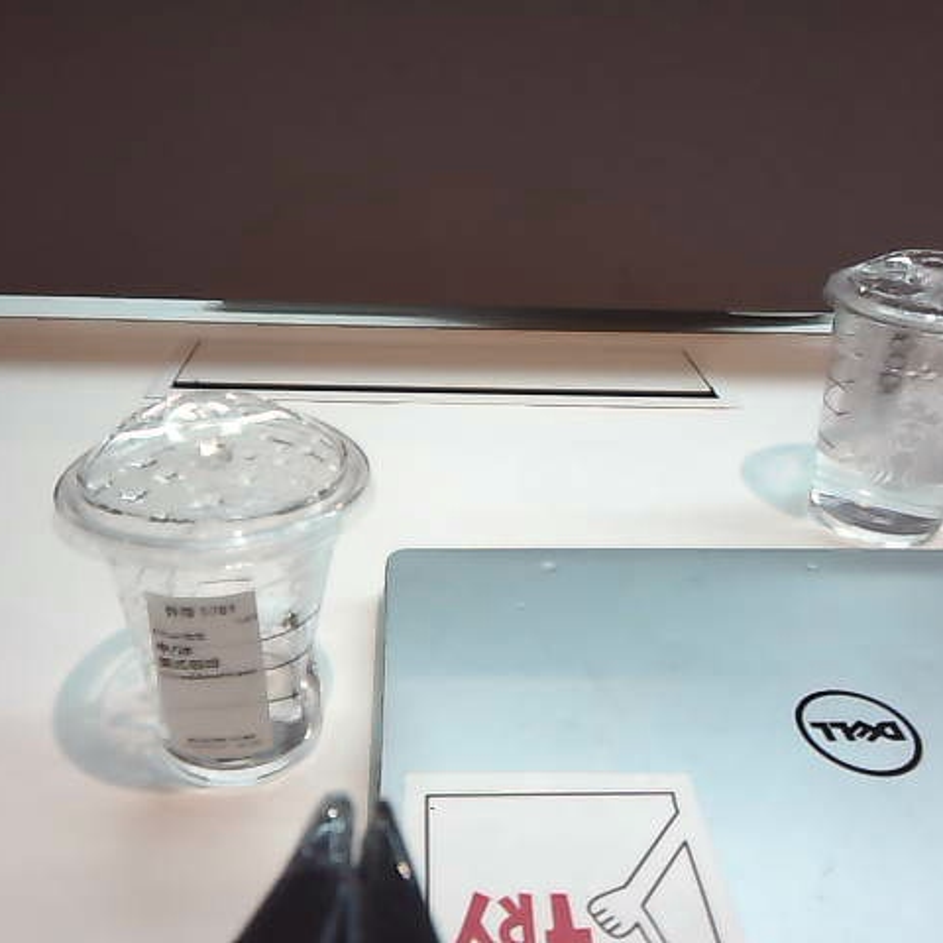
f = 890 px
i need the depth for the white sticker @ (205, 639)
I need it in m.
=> 0.265m
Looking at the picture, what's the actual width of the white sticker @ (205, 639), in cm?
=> 3.2cm
